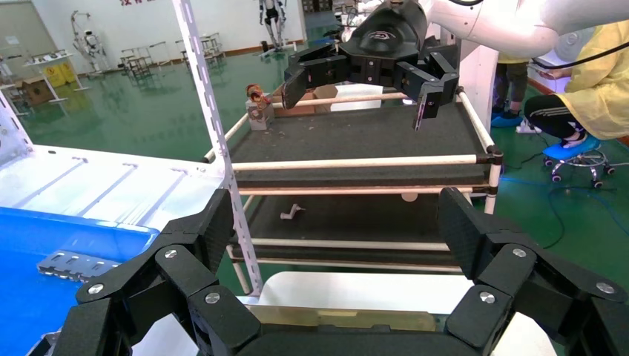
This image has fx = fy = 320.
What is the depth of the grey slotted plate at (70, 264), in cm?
43.0
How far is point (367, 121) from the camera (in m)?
1.574
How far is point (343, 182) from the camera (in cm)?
117.7
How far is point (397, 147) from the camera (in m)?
1.301
